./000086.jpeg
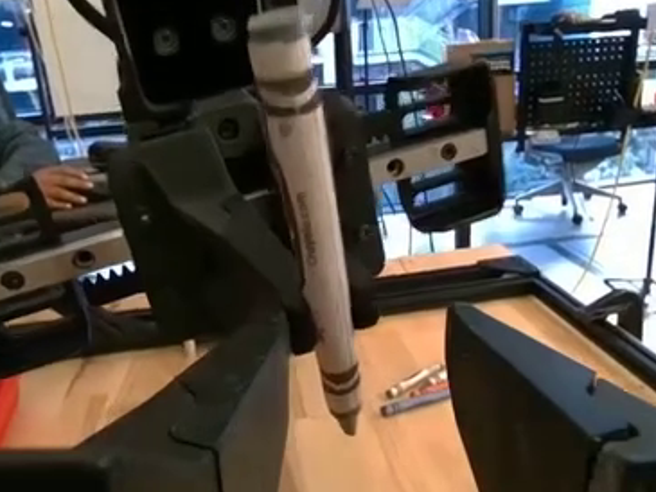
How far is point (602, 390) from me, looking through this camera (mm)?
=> 71
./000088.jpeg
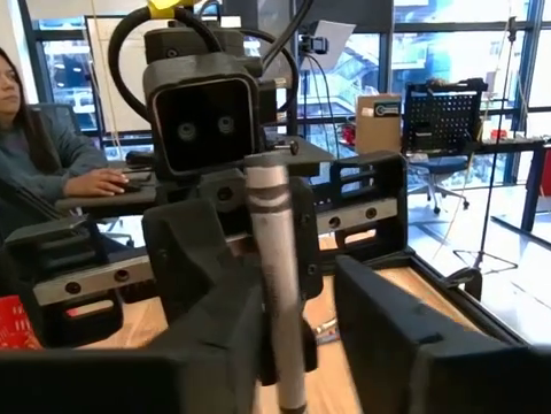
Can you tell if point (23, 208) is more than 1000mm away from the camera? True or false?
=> False
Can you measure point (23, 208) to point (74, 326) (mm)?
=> 527
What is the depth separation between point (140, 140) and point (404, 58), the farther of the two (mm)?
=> 700
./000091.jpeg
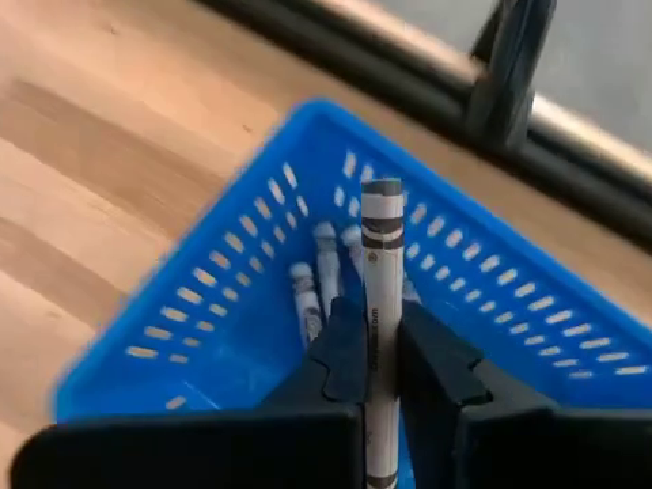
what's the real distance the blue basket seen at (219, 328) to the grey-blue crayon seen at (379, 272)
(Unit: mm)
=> 94
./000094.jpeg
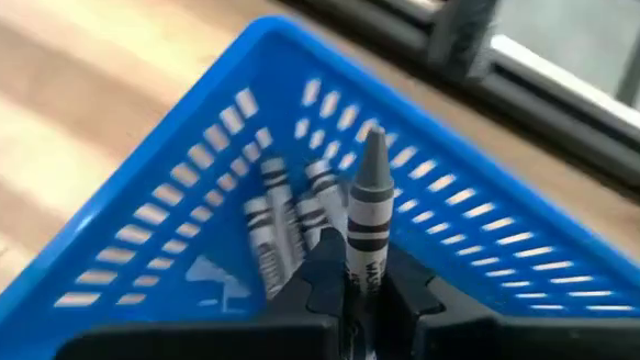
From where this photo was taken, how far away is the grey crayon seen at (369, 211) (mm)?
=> 64
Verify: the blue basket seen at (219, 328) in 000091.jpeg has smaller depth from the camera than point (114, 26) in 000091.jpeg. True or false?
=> True
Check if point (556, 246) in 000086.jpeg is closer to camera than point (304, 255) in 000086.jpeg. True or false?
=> False
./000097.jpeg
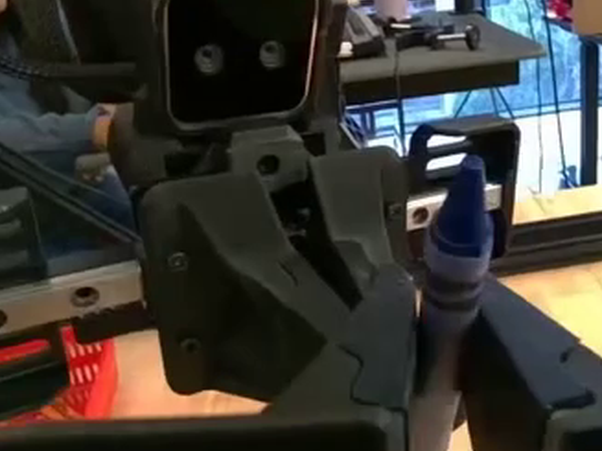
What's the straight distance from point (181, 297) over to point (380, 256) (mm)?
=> 50
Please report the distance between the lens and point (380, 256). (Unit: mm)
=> 148
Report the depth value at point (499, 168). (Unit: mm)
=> 205
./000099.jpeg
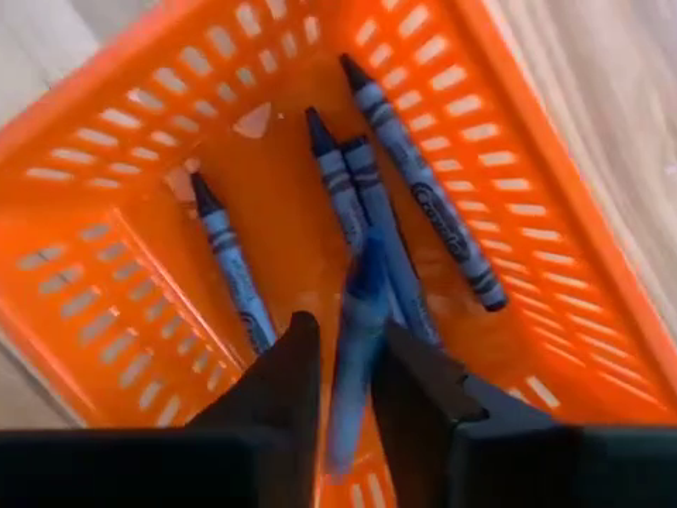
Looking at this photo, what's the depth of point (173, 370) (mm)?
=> 127
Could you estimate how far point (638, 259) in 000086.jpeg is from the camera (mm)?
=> 2956
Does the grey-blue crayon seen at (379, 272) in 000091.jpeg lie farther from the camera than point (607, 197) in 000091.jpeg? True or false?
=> False
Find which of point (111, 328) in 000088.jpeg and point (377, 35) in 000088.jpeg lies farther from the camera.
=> point (377, 35) in 000088.jpeg
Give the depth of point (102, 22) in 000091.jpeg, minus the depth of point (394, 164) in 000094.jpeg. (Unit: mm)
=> 85
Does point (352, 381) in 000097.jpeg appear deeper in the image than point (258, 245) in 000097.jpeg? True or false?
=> False
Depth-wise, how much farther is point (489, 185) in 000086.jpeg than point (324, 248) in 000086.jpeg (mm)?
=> 101
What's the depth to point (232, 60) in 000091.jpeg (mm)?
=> 199
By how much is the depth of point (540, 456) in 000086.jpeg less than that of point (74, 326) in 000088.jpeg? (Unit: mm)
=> 94
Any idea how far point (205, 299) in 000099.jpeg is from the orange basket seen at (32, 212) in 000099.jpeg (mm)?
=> 58
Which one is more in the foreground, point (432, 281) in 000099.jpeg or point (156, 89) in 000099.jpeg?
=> point (156, 89) in 000099.jpeg
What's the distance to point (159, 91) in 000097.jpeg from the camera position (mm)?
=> 171
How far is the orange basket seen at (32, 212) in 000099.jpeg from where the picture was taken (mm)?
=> 105
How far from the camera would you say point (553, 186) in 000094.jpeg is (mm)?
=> 156
